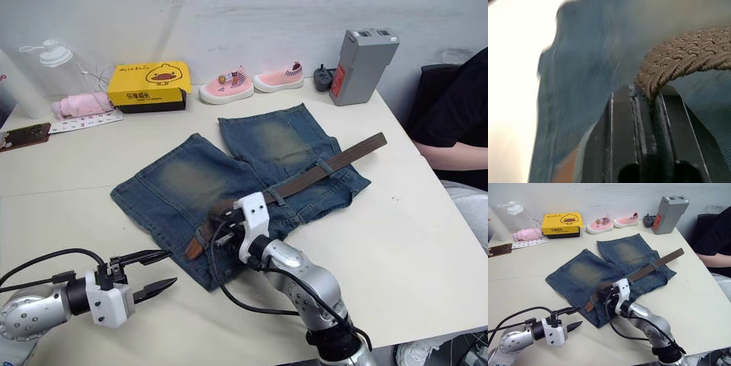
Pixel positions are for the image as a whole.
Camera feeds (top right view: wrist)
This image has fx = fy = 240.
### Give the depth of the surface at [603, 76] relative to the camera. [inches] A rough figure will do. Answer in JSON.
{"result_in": 7}

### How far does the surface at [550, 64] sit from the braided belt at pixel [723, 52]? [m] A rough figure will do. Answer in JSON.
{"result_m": 0.20}

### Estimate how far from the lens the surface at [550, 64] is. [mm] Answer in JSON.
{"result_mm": 239}

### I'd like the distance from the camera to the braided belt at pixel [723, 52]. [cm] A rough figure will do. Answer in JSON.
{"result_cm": 7}

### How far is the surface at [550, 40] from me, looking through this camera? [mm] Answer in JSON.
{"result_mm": 304}

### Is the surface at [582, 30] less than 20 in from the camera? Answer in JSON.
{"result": true}

